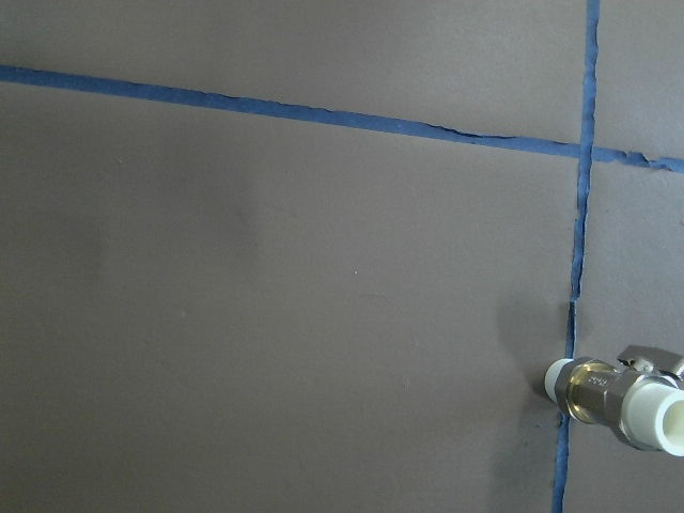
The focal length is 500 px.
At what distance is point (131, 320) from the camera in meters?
0.308

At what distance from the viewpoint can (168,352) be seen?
1.017ft

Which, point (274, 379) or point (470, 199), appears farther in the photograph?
point (470, 199)

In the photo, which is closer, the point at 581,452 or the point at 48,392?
the point at 48,392

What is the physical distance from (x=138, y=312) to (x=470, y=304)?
0.215 metres

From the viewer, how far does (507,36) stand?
0.347 m

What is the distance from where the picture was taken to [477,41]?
1.128ft

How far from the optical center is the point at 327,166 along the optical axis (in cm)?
32.7

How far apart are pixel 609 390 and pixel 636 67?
0.237 m

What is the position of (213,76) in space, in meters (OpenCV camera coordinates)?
(-0.083, -0.118, 0.319)

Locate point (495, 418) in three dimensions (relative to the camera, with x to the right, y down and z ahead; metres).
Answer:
(0.103, 0.108, 0.336)

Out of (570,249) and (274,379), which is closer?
(274,379)

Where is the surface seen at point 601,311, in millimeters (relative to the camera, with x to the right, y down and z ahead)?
(182, 37, 349)

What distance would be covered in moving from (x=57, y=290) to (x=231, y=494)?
16.6 cm

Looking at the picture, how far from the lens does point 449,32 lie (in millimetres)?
341

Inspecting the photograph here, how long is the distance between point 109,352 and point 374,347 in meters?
0.166

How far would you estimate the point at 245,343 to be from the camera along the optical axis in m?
0.316

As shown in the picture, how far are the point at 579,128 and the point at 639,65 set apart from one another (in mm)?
69

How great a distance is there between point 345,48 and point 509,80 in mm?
116

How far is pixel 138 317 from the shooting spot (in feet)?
1.011

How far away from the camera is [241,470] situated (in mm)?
313
